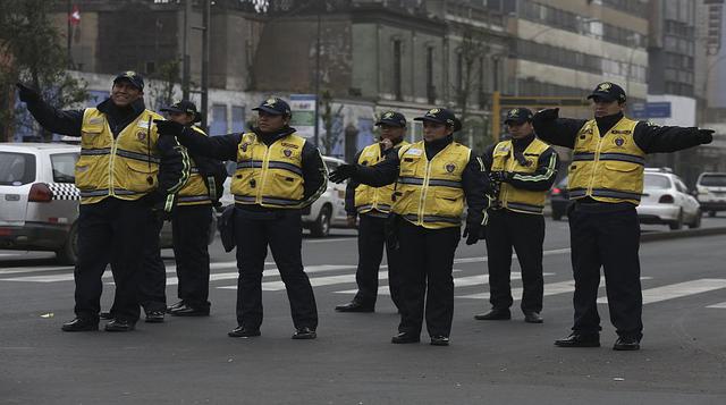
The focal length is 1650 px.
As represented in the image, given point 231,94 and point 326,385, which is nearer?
point 326,385

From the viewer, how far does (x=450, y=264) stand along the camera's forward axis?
480 inches

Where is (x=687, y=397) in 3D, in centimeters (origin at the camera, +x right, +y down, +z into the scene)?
(182, 109, 922)

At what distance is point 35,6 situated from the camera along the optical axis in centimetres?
3341

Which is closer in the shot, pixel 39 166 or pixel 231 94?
pixel 39 166

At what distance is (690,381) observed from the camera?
32.6 feet

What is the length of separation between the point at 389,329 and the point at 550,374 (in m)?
3.18

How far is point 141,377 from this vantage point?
977 centimetres

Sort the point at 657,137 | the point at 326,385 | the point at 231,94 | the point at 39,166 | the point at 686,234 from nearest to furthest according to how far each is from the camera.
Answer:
1. the point at 326,385
2. the point at 657,137
3. the point at 39,166
4. the point at 686,234
5. the point at 231,94

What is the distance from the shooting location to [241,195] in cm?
1255

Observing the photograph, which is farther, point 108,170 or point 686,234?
point 686,234

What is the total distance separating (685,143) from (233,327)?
3946 mm

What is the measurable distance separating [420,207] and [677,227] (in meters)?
25.6

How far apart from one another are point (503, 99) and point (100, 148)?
50790 mm

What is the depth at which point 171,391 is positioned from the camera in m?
9.14

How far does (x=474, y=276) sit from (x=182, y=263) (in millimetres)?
6408

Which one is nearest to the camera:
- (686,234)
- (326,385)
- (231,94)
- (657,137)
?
(326,385)

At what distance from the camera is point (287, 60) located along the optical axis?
234 feet

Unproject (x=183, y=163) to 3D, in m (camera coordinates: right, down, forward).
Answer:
(-1.38, -0.30, 12.65)

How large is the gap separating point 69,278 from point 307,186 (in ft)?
20.4

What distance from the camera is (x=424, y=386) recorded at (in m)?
9.56

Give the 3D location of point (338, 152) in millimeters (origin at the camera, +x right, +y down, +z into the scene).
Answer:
(-982, -2009, 66250)

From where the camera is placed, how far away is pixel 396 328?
13.3m
